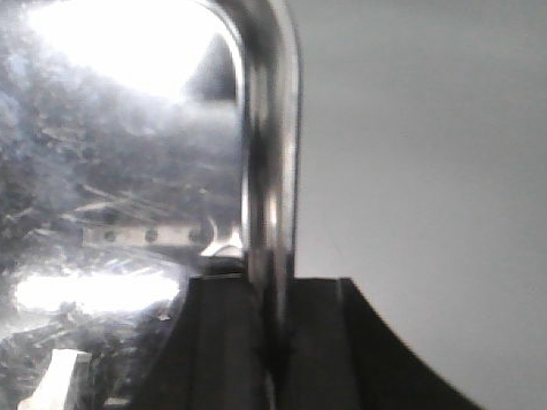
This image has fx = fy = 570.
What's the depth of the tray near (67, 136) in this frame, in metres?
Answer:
Approx. 0.125 metres
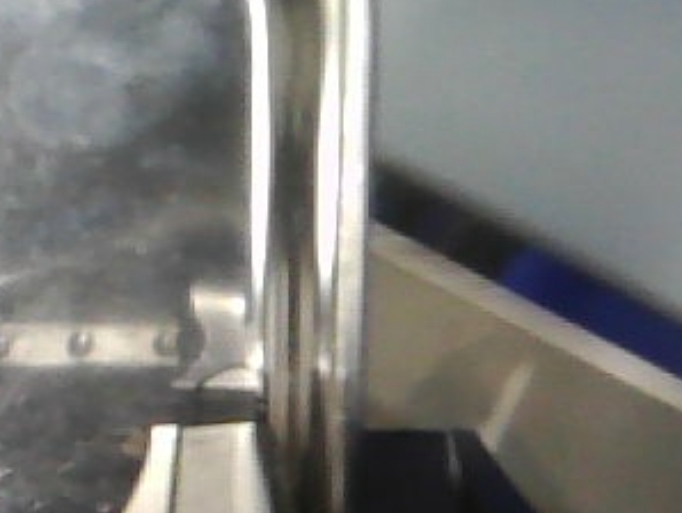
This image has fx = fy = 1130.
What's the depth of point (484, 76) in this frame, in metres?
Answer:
Approx. 0.343 metres
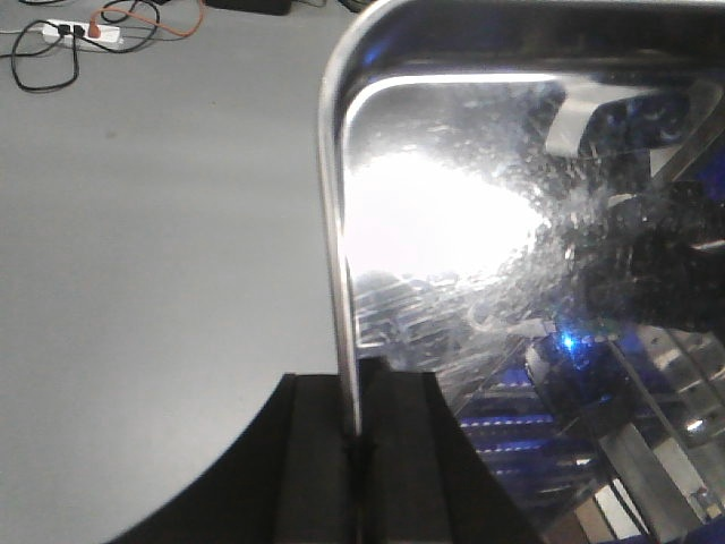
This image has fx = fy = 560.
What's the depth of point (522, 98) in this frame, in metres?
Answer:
Approx. 0.177 metres
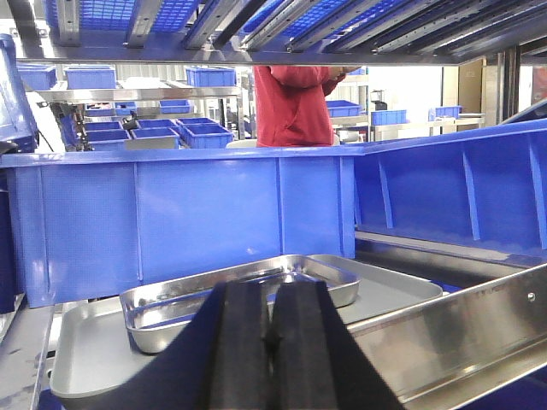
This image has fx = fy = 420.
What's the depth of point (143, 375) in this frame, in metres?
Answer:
Approx. 0.076 metres
